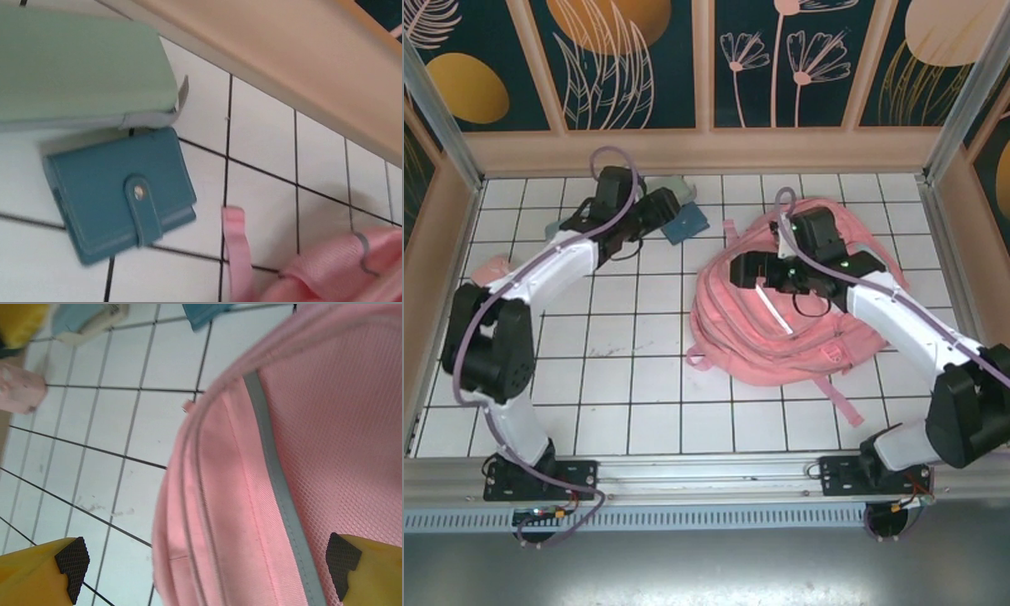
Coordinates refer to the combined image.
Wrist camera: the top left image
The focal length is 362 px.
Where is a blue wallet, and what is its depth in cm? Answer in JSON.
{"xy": [120, 206], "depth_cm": 25.6}
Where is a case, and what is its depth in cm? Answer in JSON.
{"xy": [37, 64], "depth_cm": 21.8}
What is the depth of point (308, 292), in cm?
30.7
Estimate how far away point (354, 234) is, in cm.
34.4
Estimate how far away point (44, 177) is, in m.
0.25
